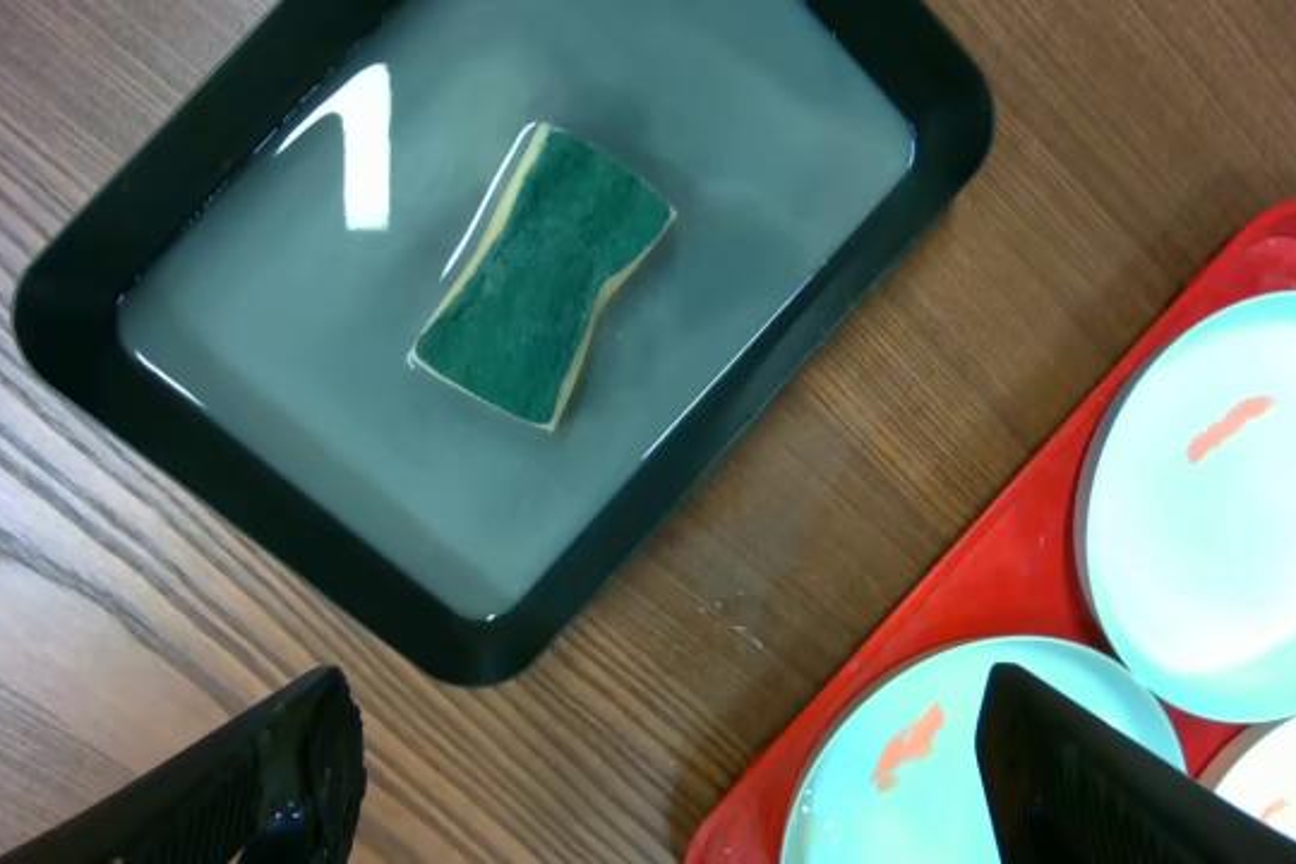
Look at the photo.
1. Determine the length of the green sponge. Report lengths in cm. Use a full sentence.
In the real world, the longest dimension of the green sponge is about 8.7 cm.
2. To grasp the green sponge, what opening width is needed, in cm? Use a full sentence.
To grasp the green sponge, the gripper must open about 4.7 cm.
